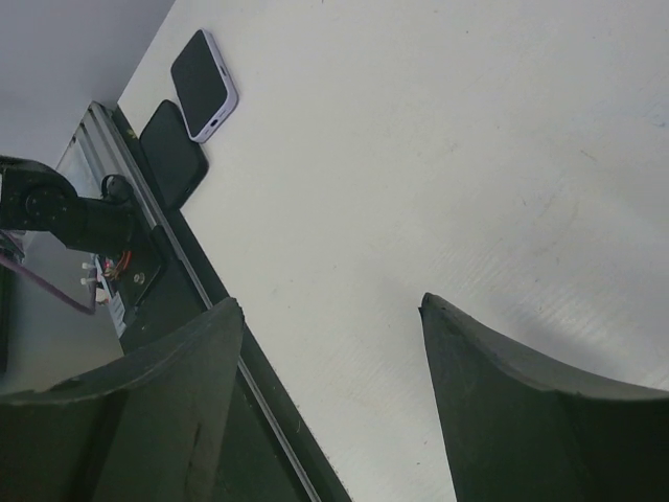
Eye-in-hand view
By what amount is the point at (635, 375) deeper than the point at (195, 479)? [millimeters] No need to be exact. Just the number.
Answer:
107
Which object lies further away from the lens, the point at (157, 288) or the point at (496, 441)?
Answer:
point at (157, 288)
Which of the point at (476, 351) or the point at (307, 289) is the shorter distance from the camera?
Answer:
point at (476, 351)
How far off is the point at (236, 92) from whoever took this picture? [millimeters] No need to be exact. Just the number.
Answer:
454
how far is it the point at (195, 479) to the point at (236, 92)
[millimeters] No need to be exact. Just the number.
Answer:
433
